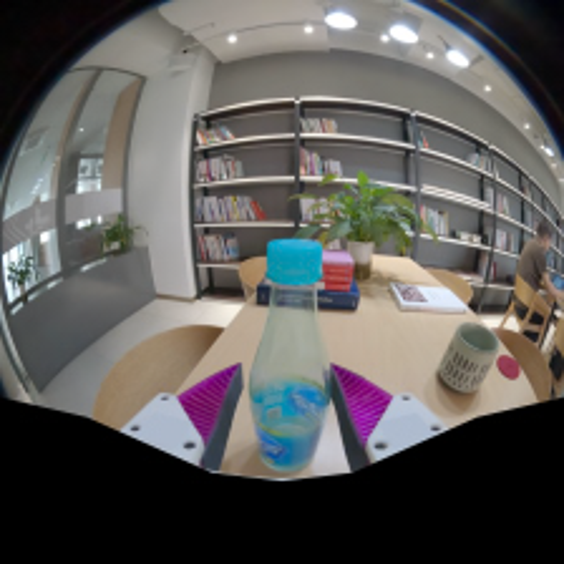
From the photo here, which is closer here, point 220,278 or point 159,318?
point 159,318

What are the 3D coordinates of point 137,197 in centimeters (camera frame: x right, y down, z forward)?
(-168.7, -96.7, 198.9)

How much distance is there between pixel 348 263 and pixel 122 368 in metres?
0.566

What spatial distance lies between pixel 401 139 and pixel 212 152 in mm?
2005

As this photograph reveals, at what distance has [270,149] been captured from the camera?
6.316 ft

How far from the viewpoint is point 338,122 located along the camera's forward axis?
1698 millimetres

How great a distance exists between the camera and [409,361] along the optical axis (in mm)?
331

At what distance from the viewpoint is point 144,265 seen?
84.53 inches

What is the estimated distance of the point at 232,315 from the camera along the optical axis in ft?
6.727

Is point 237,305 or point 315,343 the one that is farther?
point 237,305

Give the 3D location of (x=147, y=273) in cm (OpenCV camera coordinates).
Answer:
(-157.5, -9.4, 220.5)

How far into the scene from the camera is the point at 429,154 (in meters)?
1.452

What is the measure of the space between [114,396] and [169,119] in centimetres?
252.6

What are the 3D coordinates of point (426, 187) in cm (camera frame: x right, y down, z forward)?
(127.6, -83.2, 150.6)

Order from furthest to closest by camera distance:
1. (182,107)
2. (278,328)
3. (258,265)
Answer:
(182,107) → (258,265) → (278,328)

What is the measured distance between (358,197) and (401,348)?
50.9 cm

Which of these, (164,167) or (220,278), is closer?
(164,167)

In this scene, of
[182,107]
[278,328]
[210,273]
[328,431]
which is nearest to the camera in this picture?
[278,328]

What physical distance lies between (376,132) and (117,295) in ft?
10.099

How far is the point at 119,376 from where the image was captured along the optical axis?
315mm

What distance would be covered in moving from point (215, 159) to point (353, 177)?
54.12 inches

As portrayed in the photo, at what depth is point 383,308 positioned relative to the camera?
20.97 inches

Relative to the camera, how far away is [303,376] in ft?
0.413
